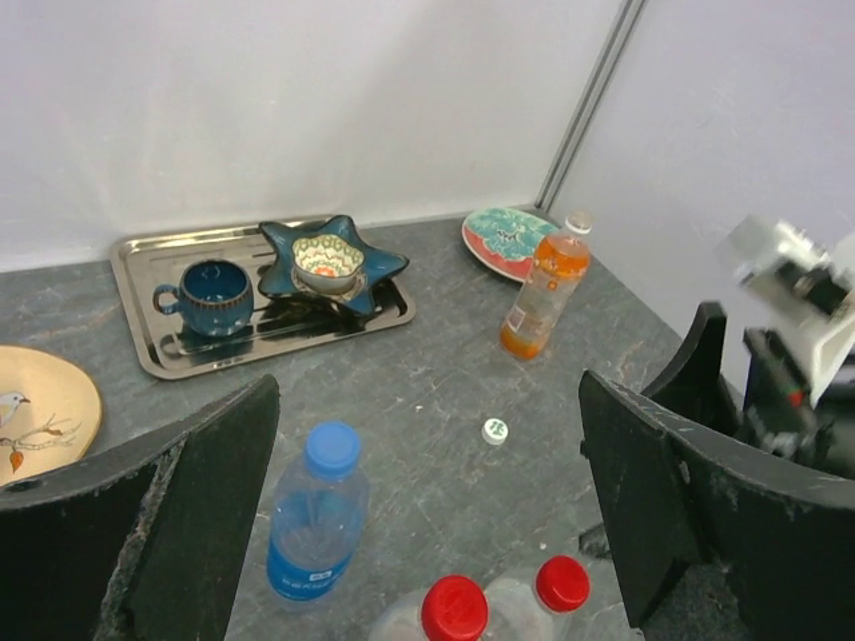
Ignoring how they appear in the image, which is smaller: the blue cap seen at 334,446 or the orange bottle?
blue cap

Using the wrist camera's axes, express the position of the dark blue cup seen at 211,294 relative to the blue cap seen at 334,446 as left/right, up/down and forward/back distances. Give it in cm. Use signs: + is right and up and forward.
[-21.0, 10.7, 31.9]

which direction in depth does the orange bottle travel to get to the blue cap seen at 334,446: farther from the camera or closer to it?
closer

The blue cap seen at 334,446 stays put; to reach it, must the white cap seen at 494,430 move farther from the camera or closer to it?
closer

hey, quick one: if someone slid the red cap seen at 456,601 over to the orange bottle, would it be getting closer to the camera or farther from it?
farther

